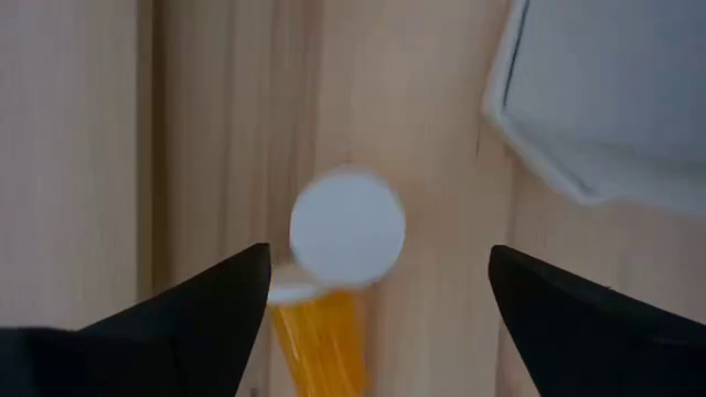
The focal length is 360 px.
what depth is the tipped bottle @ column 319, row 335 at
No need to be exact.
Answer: Approximately 0.20 meters.
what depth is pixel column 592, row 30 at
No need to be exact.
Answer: Approximately 0.18 meters.
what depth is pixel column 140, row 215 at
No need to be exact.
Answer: Approximately 0.16 meters.
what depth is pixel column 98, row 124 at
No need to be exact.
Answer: Approximately 0.15 meters.
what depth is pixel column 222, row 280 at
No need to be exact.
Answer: Approximately 0.08 meters.
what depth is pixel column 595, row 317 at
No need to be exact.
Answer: Approximately 0.07 meters.
